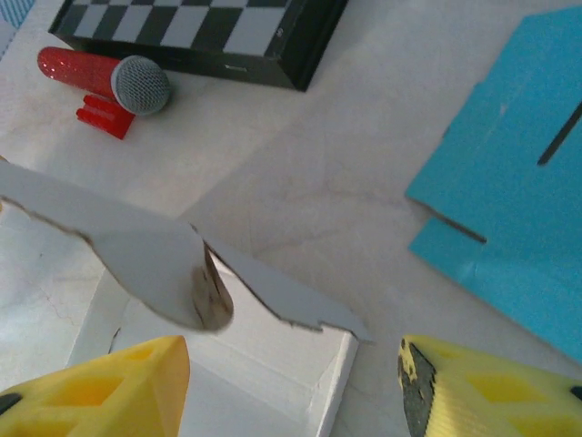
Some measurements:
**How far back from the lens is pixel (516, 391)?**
6.8 centimetres

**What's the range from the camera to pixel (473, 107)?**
20.9 centimetres

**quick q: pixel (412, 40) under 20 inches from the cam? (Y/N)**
Y

